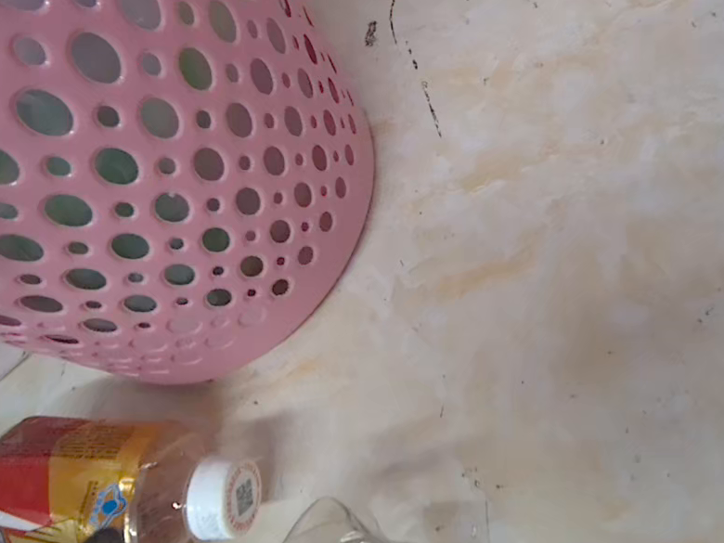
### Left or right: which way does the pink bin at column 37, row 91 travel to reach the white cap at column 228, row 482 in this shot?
Right.

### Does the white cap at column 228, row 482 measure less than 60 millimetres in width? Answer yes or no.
Yes.

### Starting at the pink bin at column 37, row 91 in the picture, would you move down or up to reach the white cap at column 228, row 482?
Down.

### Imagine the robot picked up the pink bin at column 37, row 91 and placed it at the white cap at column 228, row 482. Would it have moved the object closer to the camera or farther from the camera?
Farther.

